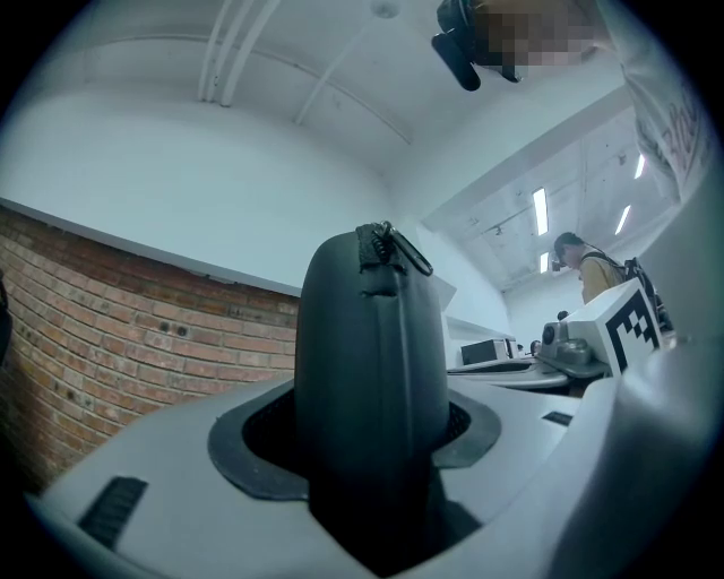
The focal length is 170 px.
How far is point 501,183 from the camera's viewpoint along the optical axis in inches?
32.55

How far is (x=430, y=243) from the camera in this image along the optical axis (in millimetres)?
1270

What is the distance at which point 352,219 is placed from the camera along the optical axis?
3.581 ft

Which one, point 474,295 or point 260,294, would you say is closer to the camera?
point 260,294

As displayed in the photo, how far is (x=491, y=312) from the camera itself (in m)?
1.970

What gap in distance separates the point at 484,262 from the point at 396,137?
2381 millimetres

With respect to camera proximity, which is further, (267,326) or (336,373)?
(267,326)

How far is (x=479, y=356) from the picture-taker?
1283 mm

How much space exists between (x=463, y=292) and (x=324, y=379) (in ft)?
5.801

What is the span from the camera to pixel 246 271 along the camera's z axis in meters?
0.572

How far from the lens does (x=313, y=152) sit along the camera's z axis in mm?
1197

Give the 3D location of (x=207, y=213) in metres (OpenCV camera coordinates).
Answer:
(-0.638, -0.321, 0.545)

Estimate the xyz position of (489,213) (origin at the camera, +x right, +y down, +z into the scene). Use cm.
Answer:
(158.6, -92.6, 168.2)

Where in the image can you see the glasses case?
(372,363)

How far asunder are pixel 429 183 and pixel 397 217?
1.298 feet

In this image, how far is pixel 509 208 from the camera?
5.169 feet

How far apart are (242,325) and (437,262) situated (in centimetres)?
125.8

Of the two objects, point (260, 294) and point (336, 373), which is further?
point (260, 294)
